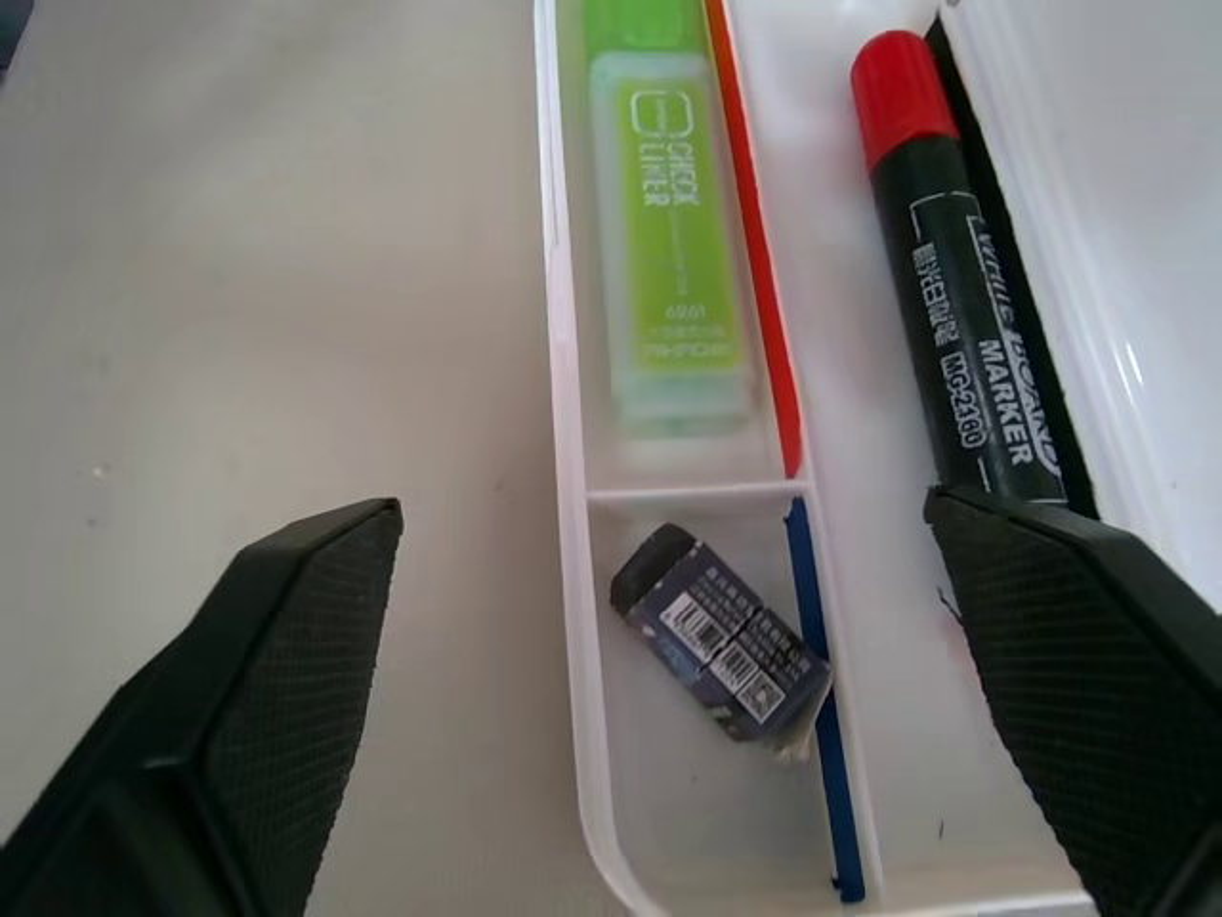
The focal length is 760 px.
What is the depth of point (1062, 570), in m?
0.073
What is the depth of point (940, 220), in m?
0.131
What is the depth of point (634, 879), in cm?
9.3
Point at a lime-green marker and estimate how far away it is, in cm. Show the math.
Location: (676, 291)
Opposite edges: (597, 220), (736, 210)
Size in pixels = √((736 - 597)² + (220 - 210)²) = 139 px
Physical size ≈ 2.5 cm
Depth = focal length × physical size / size in pixels = 760 × 2.5 / 139 = 13.7 cm
